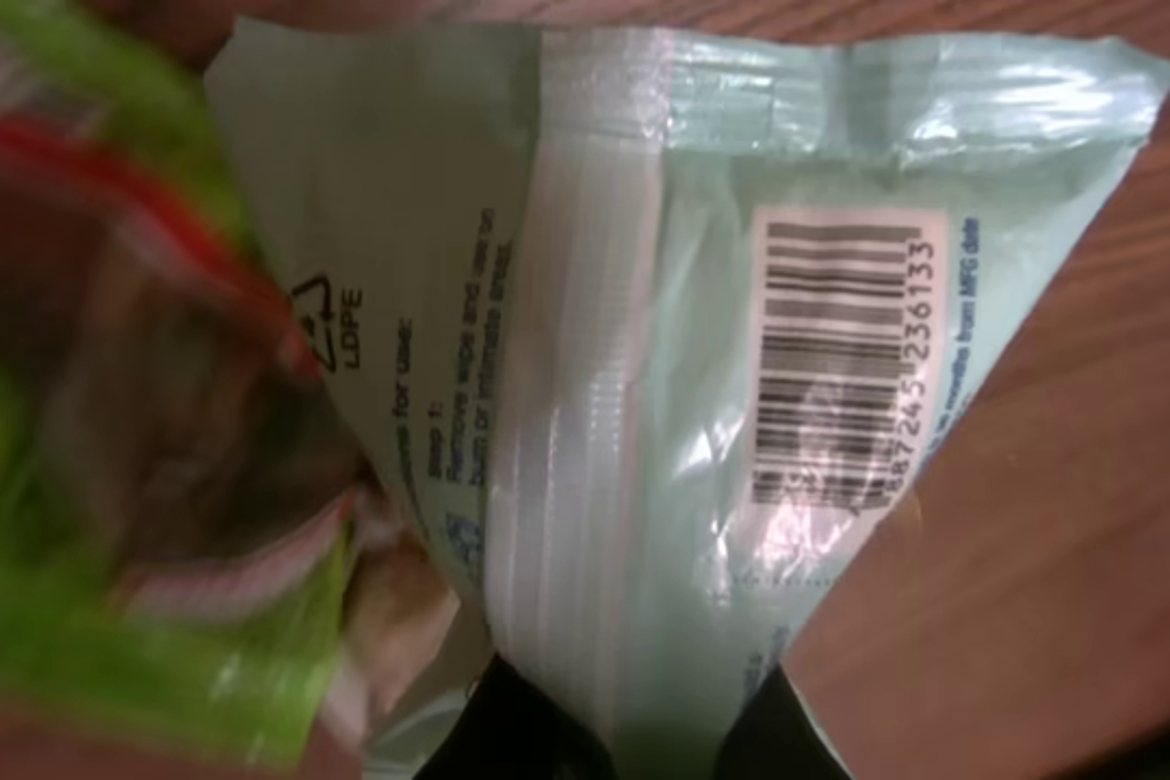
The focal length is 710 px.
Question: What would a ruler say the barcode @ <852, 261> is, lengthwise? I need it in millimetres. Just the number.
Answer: 30

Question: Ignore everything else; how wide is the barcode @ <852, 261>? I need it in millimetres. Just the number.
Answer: 17

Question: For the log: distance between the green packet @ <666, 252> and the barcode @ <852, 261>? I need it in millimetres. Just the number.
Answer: 19

